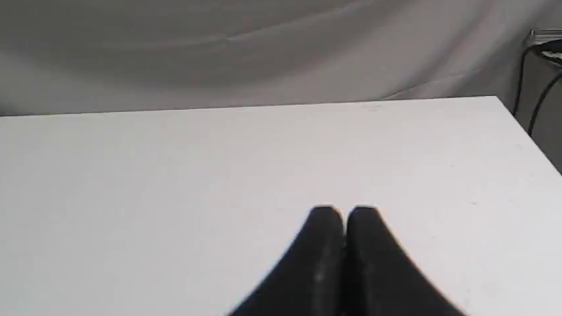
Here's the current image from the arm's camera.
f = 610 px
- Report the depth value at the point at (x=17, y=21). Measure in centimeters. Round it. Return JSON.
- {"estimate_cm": 116}
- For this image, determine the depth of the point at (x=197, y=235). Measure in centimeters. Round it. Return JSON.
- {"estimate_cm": 51}
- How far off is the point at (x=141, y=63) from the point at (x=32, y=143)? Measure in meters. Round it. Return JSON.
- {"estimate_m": 0.60}
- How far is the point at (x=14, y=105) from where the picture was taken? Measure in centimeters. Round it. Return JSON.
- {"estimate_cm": 125}
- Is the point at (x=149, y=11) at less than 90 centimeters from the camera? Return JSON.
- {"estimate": false}
